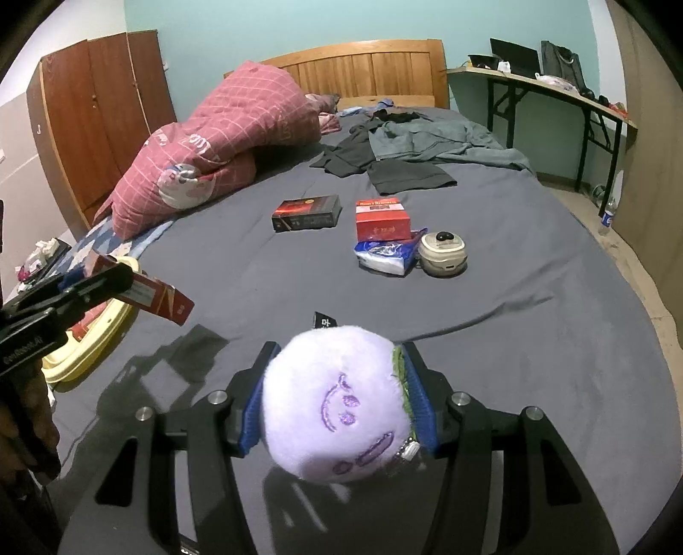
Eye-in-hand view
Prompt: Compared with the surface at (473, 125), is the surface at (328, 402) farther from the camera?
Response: nope

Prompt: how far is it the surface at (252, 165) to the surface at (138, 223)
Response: 30.6 centimetres

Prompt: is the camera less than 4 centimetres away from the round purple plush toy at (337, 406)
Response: nope

